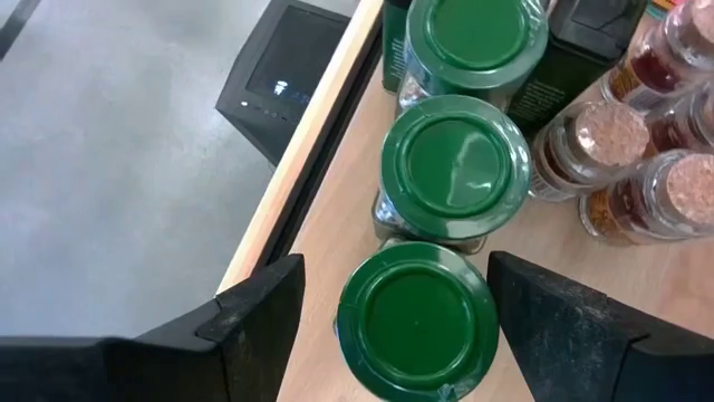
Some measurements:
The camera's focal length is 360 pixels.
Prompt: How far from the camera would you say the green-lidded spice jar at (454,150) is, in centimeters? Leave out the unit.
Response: 9.9

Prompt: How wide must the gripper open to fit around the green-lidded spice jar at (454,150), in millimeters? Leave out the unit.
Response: 40

